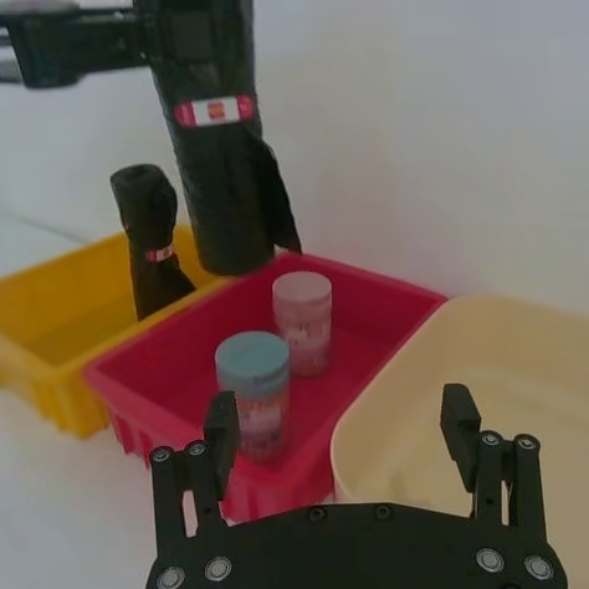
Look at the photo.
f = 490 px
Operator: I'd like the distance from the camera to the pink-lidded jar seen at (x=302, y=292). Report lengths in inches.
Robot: Approximately 15.7 inches.
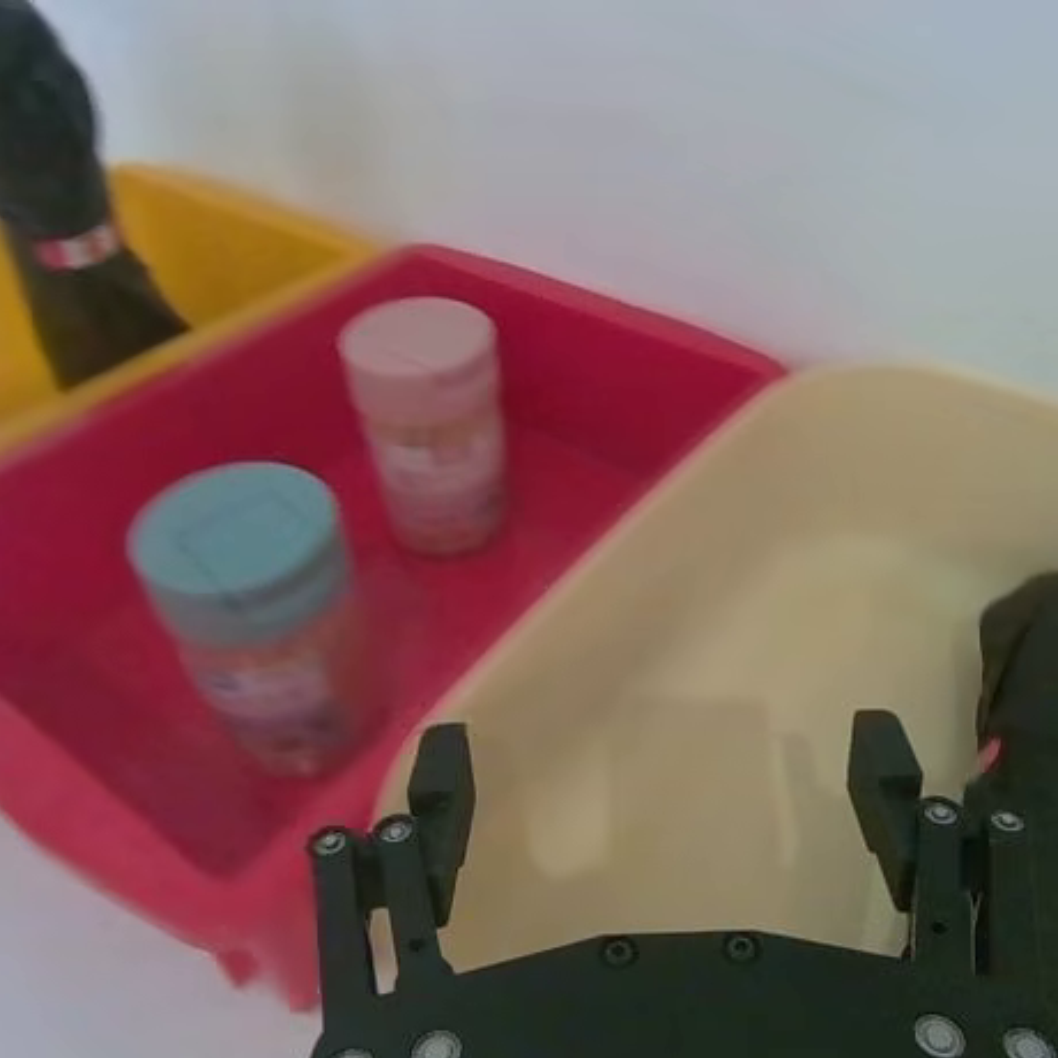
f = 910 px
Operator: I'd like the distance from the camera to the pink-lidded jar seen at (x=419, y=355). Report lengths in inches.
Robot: Approximately 11.3 inches.
